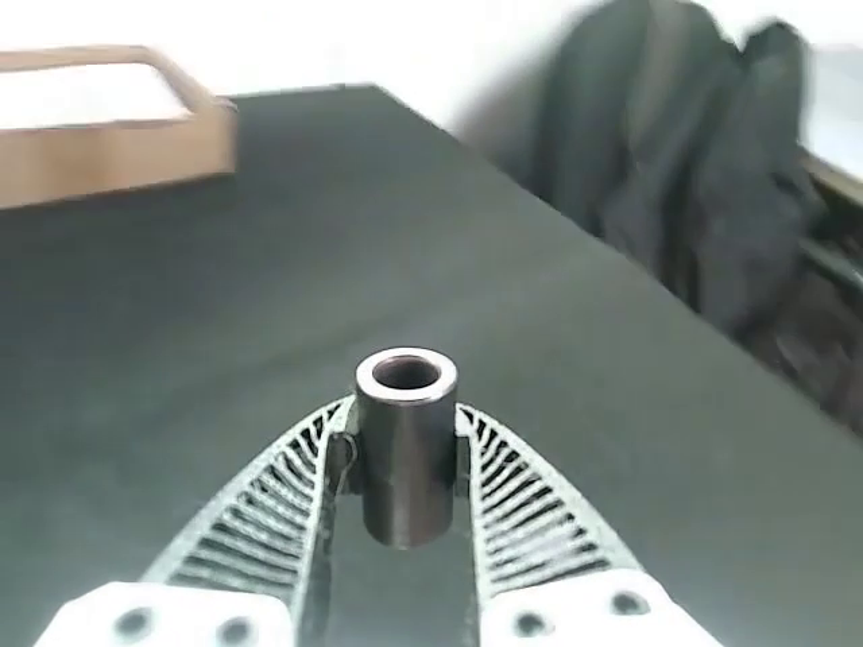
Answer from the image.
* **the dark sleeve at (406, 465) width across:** 2.0cm.
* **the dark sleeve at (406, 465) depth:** 11.7cm.
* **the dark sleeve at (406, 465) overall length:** 4.2cm.
